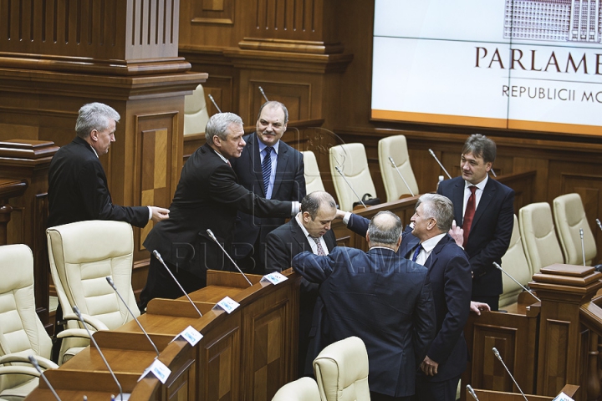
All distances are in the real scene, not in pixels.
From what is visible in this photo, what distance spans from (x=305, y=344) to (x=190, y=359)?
2.01 m

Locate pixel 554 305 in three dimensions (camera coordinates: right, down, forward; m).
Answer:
(1.11, 0.46, 7.95)

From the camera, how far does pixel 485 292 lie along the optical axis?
9.23 m

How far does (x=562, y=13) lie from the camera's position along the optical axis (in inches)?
592

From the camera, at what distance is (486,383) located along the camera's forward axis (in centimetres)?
858

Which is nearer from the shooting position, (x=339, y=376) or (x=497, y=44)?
(x=339, y=376)

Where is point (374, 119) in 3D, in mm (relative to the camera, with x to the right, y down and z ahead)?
(655, -714, 16141)

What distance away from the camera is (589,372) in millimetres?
7848

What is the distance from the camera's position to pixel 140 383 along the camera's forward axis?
17.0 feet

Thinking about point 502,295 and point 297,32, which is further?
point 297,32

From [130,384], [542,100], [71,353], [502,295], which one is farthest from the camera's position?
[542,100]

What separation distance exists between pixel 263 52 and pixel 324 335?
829cm

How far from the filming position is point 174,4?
11008 millimetres

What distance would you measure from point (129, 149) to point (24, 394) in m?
3.57

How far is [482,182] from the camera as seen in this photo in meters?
9.44

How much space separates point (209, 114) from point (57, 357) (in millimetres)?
9239

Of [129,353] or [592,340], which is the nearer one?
[129,353]

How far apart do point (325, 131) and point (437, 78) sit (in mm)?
1069

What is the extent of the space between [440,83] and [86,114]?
25.7 feet

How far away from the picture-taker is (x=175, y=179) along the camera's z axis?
11.0m

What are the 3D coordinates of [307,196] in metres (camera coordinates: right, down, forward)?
(0.03, -0.02, 7.87)

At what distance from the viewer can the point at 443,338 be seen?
25.2ft

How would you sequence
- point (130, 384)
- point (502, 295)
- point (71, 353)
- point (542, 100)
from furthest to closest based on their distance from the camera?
point (542, 100)
point (502, 295)
point (71, 353)
point (130, 384)
